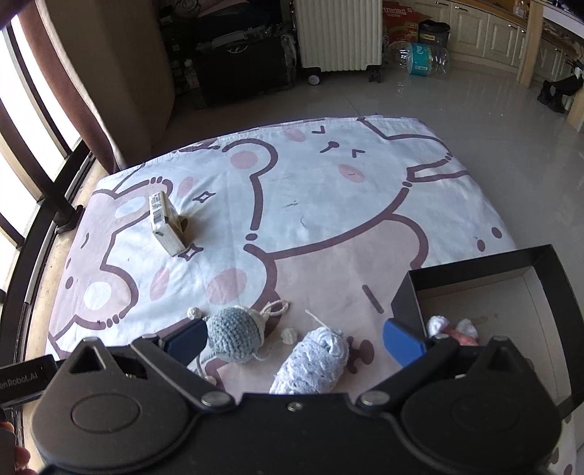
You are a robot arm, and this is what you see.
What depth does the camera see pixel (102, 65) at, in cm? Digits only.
38.5
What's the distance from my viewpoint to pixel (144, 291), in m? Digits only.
0.305
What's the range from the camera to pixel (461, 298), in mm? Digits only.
255
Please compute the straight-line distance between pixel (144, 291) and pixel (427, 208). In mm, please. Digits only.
384
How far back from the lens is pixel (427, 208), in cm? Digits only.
33.1
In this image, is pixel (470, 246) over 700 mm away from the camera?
No
